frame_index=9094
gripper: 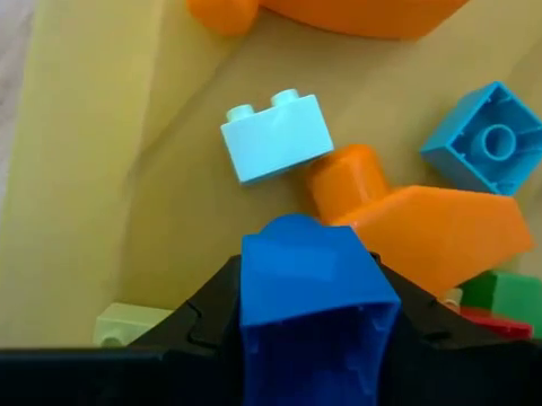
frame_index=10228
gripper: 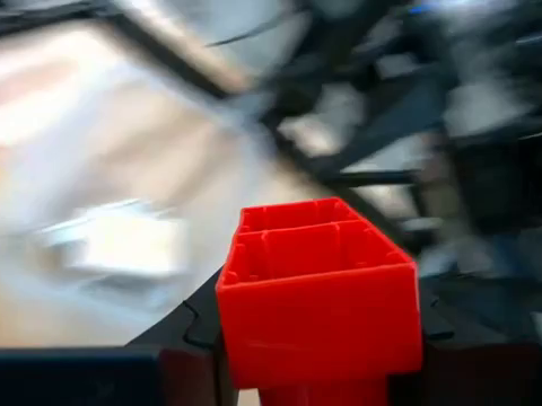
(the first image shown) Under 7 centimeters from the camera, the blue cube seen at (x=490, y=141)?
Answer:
no
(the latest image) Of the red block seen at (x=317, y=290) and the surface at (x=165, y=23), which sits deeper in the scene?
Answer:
surface at (x=165, y=23)
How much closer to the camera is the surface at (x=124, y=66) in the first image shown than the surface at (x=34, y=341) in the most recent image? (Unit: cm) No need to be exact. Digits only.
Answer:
17
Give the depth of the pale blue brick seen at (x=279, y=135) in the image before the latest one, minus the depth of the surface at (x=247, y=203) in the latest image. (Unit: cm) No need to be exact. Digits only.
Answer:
-46
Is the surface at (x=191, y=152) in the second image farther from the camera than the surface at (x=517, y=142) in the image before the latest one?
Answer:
yes
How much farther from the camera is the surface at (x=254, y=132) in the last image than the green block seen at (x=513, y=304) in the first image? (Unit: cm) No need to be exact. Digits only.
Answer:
55
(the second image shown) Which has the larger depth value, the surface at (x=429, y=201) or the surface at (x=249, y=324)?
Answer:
surface at (x=429, y=201)
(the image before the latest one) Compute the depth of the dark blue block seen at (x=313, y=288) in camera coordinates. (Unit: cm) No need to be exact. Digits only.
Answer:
8
